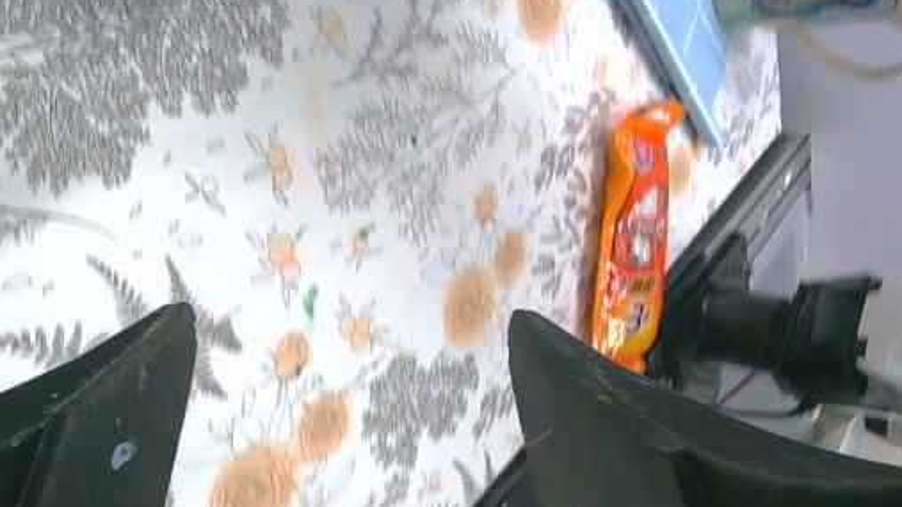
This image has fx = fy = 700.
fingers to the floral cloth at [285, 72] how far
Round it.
About 15 centimetres.
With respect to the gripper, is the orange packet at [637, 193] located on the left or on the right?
right
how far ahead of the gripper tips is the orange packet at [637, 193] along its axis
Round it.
22 centimetres in the pointing direction.
